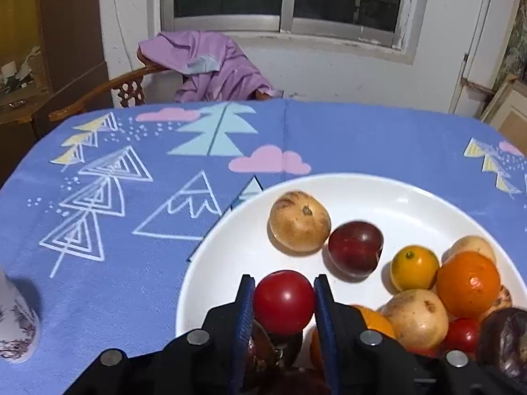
Sweeping your eyes across from the right edge, would the dark red plum be seen after or before the midpoint? -> before
Would a gripper nudging the dark red plum straight to the image's closest side edge push it left or right? -> right
Suppose the white plate near (381, 196) moved straight down the image without any sideways drift. Would it end up in the left half of the frame? -> no
